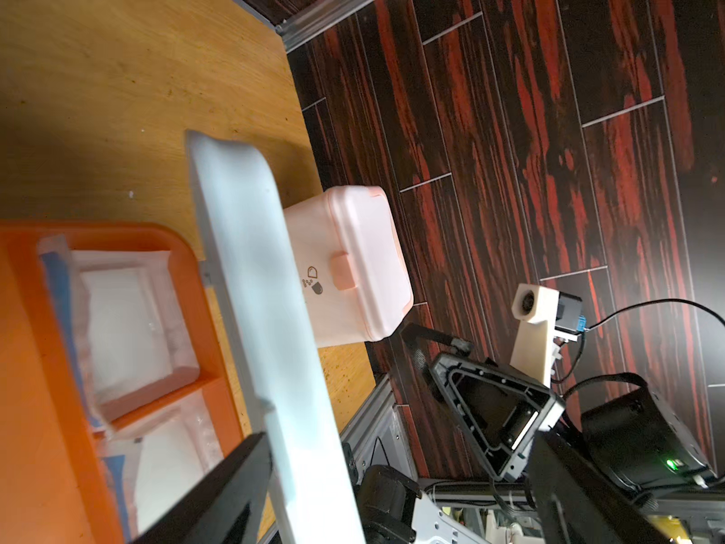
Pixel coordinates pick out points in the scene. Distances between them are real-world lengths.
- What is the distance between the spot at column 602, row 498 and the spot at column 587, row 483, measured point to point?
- 5mm
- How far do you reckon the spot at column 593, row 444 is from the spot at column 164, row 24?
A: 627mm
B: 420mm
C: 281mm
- A
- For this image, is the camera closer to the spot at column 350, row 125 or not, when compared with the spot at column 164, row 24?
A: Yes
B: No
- B
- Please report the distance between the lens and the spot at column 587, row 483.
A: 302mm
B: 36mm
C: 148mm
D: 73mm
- D
